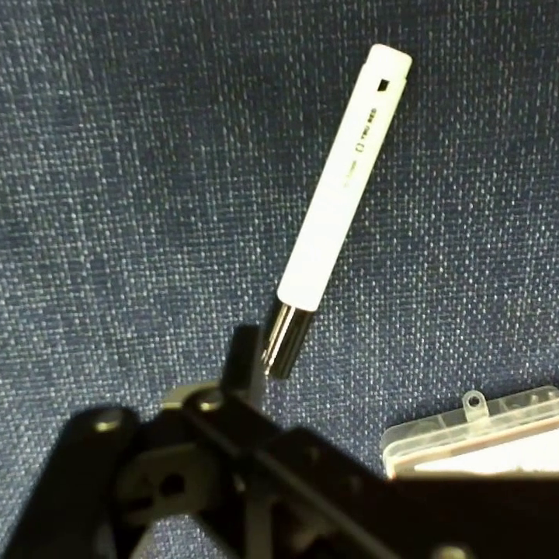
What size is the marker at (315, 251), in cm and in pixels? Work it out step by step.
Real span ≈ 14.1 cm
Opposite edges: (268, 374), (394, 49)
Span in the image = √((394 - 268)² + (374 - 49)²) = 349 px
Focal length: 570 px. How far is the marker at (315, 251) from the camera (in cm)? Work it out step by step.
Depth = focal length · real span / span in the image = 570 · 14.1 / 349 = 23.0 cm
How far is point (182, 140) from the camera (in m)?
0.22
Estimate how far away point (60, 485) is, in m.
0.09
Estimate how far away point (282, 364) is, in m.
0.25
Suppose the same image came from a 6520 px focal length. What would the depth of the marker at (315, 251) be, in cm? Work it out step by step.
Depth = focal length · real span / span in the image = 6520 · 14.1 / 349 = 263.4 cm
